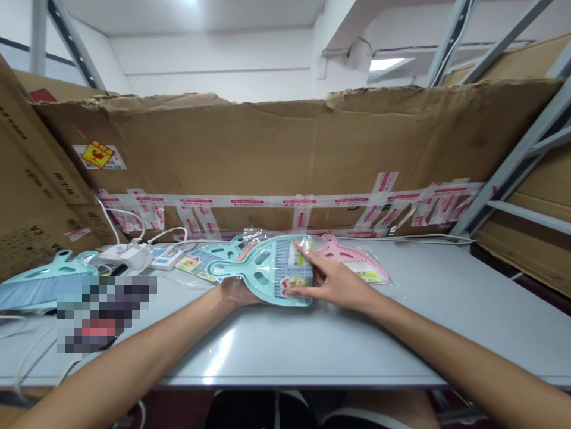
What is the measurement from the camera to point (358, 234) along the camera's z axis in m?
0.624

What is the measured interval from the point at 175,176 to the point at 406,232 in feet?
2.284

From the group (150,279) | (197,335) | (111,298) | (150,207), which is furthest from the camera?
(150,207)

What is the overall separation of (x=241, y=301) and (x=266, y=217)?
0.289 meters

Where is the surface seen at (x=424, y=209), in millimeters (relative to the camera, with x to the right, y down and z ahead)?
(378, -18, 553)

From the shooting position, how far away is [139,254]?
43.9 centimetres

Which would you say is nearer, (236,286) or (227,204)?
(236,286)

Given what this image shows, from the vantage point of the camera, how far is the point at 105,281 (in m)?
0.342

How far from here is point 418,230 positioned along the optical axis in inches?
24.64

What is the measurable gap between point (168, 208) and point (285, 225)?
340 millimetres

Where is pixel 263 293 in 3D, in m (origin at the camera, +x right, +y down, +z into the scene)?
(-0.040, 0.185, 0.331)

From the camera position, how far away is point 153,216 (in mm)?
521

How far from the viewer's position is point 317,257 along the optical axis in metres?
0.353

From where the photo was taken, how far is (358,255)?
20.17 inches

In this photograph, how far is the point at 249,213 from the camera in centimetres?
52.2

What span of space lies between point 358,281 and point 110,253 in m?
0.618

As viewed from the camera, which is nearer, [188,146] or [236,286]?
[236,286]

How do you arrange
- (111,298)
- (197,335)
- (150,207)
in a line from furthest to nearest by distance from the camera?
(150,207)
(111,298)
(197,335)

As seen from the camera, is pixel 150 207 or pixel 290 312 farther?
pixel 150 207

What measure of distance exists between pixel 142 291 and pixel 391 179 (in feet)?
2.173

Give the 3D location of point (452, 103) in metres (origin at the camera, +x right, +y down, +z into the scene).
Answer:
(0.304, -0.269, 0.376)

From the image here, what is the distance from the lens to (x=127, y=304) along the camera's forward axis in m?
0.367

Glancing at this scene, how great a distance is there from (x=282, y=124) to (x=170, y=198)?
1.178ft
